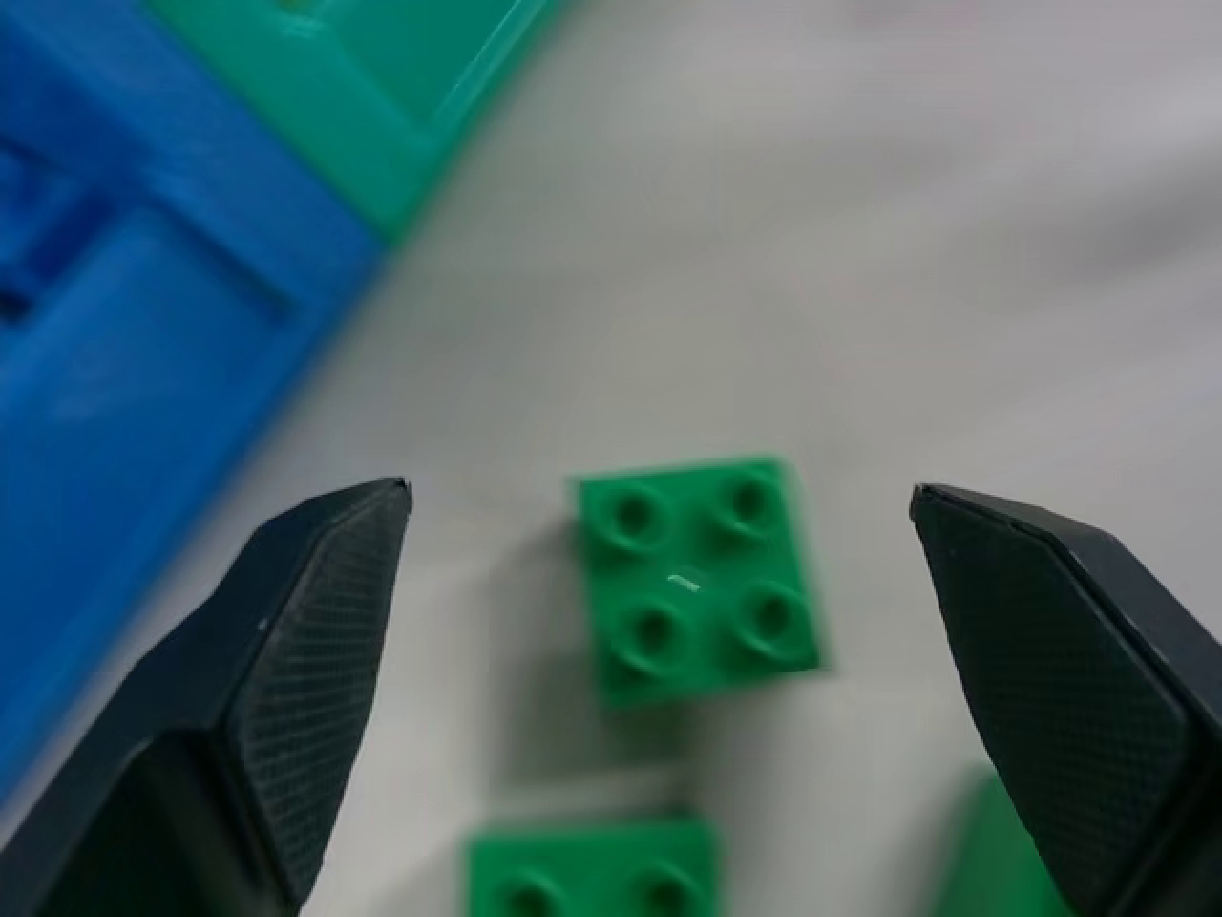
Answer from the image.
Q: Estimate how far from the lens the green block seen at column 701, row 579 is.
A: 106 mm, roughly.
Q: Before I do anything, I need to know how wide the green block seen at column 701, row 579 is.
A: About 31 mm, judging by the image.
